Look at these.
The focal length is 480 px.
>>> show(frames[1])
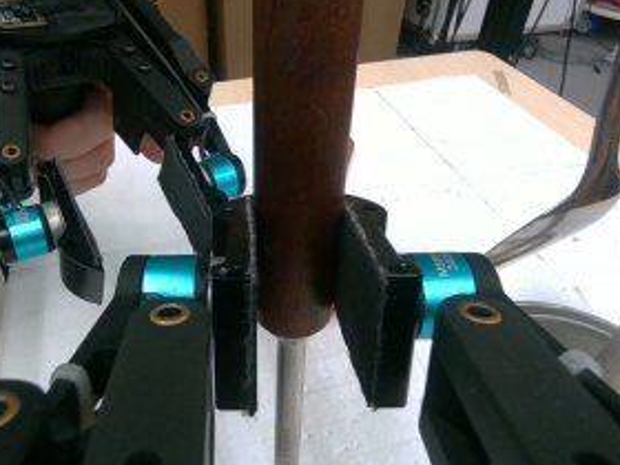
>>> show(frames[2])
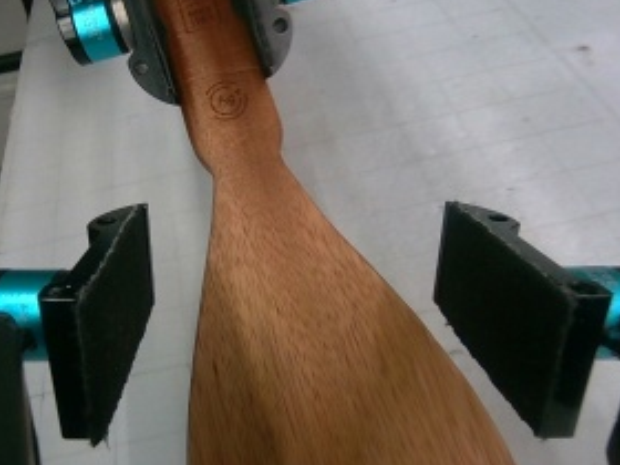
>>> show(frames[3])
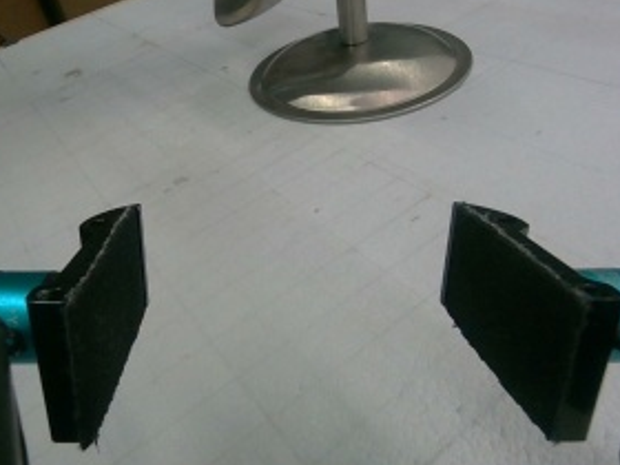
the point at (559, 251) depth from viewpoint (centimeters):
19.6
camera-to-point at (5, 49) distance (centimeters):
50.2
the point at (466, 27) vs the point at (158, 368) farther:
point at (466, 27)
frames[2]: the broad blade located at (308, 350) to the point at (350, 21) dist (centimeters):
18.8
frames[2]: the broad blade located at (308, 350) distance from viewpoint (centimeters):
10.9
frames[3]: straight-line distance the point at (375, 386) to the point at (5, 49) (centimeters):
56.4
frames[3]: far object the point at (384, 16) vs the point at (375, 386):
point at (384, 16)
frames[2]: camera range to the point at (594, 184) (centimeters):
18.1
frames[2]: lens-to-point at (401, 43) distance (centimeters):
22.9
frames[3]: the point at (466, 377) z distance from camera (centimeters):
16.2
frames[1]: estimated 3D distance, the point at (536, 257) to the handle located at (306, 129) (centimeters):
32.8
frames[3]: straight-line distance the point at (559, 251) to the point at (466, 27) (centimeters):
22.7
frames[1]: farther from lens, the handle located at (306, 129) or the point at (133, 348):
handle located at (306, 129)
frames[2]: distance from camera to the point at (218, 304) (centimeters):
11.2
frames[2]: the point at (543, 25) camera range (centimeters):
23.1
